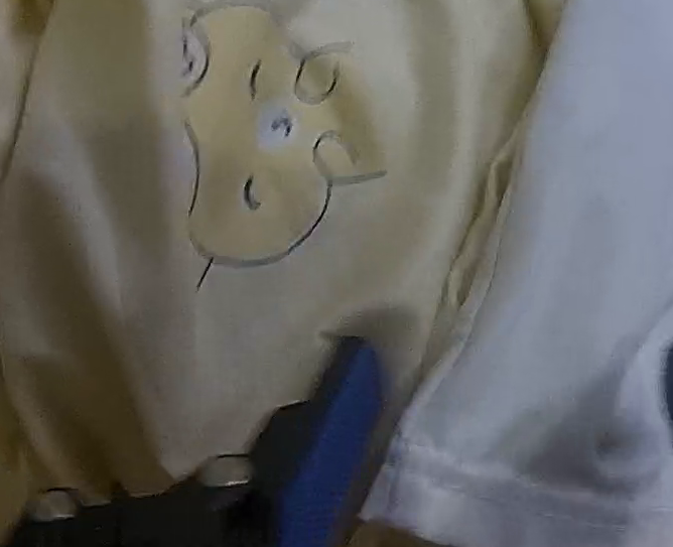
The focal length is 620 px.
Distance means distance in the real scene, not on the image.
From the spot at (264, 56) to the spot at (27, 313) it is 7.4 centimeters.
The spot at (264, 56) lies at roughly 12.9 centimeters from the camera.
In the comparison between the spot at (129, 536) and the spot at (468, 346), the closer to the camera is the spot at (129, 536).
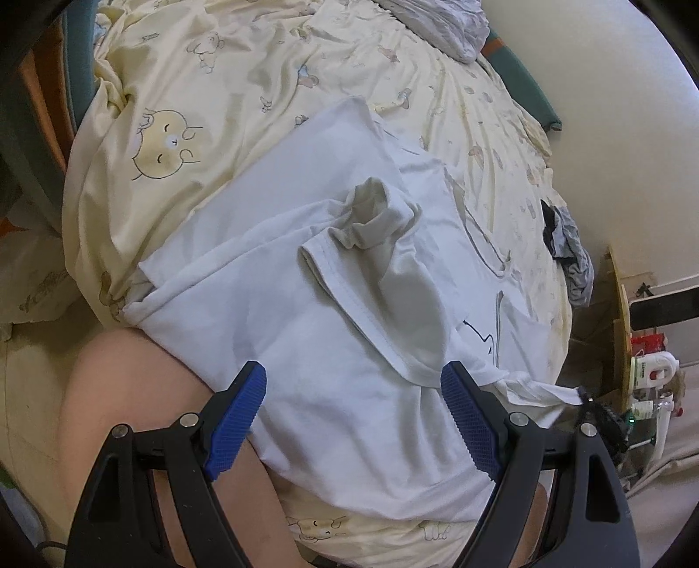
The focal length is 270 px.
From the spot at (278, 413) to the spot at (415, 114) it is 40.8 centimeters.
The spot at (415, 114) lies at roughly 32.8 centimeters from the camera.
In the comparison between the spot at (349, 483) and the spot at (360, 169), the closer to the camera is the spot at (349, 483).
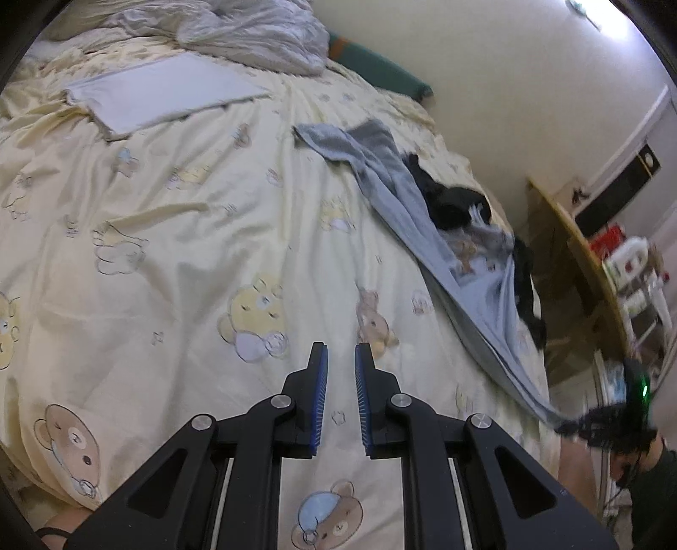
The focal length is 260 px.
From the spot at (154, 445) to the spot at (465, 283) it is 42.9 centimeters.
The spot at (437, 485) lies at roughly 4.3 centimeters from the camera.
In the comparison between the spot at (334, 350) and the spot at (470, 400), the closer to the camera is the spot at (334, 350).
